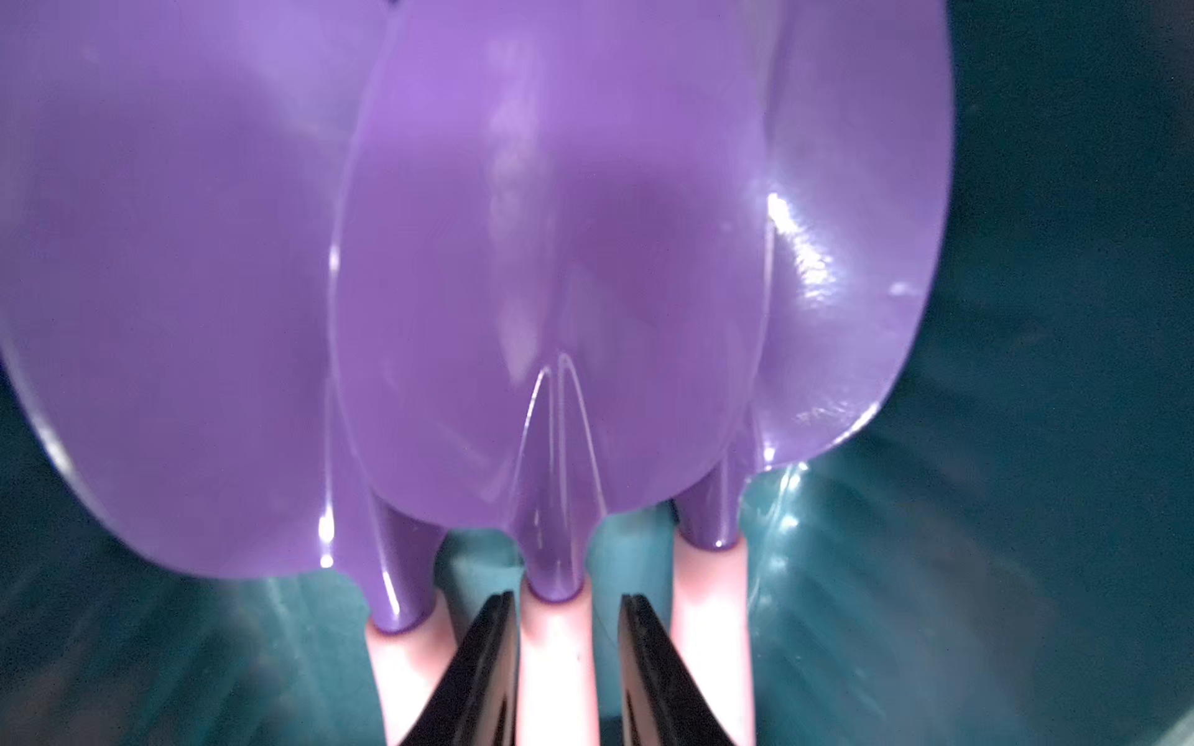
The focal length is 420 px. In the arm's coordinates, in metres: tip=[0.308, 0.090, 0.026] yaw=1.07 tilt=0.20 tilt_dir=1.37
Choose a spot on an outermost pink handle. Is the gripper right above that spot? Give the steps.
Outermost pink handle: pixel (711, 633)
Where the gripper would land: (579, 614)
Gap right in the picture ≈ 0.031 m
Gap up in the picture ≈ -0.007 m
Picture right, in the arm's axes = (cos(yaw), sin(yaw)) = (cos(1.07), sin(1.07)) = (0.480, 0.877)
Picture up, in the arm's axes = (-sin(yaw), cos(yaw)) = (-0.877, 0.480)
Move = gap right × picture right + gap up × picture up = 0.031 × (0.480, 0.877) + (-0.007) × (-0.877, 0.480) = (0.021, 0.024) m
New position = tip + move = (0.308, 0.090) + (0.021, 0.024) = (0.329, 0.114) m
Length of the move = √(0.021² + 0.024²) = 0.032 m
Lined up (within 0.02 m)? 0.032 ≥ 0.02, so no
